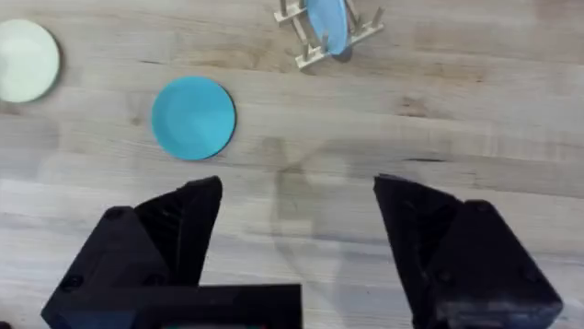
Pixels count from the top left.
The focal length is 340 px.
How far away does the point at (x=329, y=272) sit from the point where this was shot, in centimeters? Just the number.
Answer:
46.3
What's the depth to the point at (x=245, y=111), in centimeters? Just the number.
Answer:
46.6
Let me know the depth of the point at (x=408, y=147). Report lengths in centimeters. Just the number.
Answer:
46.0
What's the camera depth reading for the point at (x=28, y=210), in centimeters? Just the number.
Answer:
47.4
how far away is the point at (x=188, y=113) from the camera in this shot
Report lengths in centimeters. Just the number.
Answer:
46.4
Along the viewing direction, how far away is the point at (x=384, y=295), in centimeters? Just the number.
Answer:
46.1
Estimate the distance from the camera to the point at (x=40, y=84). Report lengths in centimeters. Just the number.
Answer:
46.8
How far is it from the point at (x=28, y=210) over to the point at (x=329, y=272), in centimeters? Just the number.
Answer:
42.7
